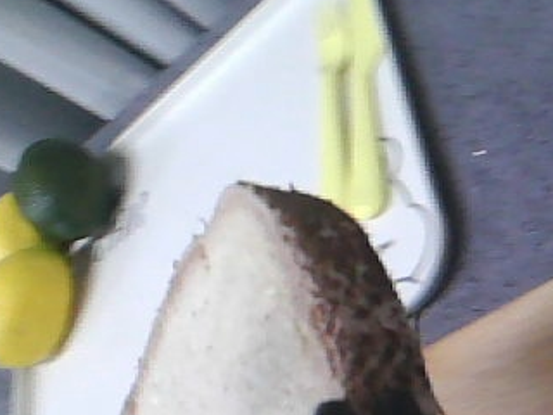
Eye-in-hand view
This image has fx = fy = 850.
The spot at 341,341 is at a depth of 122 millimeters.
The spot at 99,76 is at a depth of 668 millimeters.
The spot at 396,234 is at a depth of 408 millimeters.
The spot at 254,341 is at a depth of 152 millimeters.
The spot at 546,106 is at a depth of 372 millimeters.
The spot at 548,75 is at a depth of 378 millimeters.
